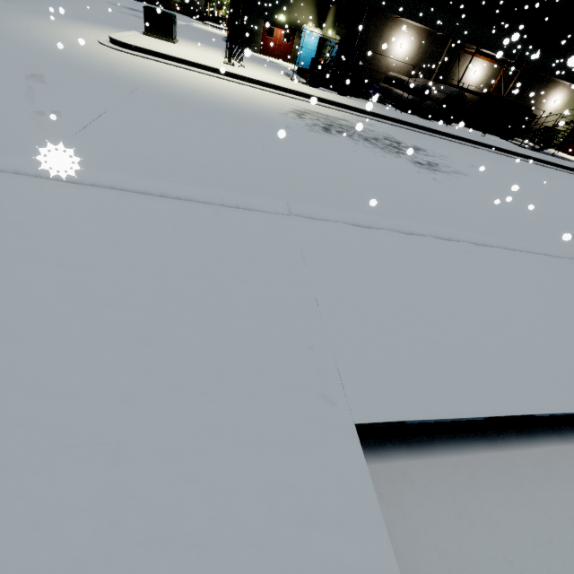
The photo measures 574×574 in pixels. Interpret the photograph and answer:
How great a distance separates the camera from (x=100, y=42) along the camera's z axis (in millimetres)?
10766

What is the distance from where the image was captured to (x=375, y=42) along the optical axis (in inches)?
823

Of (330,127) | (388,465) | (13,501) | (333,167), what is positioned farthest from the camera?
(330,127)

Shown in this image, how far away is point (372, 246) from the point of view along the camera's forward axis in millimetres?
3438

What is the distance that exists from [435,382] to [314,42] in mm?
31941

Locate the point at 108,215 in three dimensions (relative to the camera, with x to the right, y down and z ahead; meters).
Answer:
(-1.64, -0.65, 2.62)

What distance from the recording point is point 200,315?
2029 millimetres

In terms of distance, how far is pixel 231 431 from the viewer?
150cm

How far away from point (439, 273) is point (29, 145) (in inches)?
214

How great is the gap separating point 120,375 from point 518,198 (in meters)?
11.0

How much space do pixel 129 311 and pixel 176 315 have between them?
29 centimetres

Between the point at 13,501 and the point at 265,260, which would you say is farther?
the point at 265,260

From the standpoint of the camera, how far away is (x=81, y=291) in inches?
76.1

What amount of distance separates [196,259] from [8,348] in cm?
131

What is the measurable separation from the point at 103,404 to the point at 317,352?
1.28 meters

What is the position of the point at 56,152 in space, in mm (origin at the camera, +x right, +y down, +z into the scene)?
(-1077, -632, 1344)

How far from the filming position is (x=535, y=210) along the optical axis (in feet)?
26.3

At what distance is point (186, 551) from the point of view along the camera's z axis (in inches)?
44.5

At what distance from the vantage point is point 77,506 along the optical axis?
1.15 meters

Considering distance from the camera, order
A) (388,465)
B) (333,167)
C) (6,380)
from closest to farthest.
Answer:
1. (6,380)
2. (388,465)
3. (333,167)

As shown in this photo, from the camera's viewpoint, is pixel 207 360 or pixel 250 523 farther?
pixel 207 360

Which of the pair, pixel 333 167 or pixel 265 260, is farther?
pixel 333 167

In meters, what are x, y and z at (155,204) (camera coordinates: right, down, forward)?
(-1.34, -0.83, 2.92)
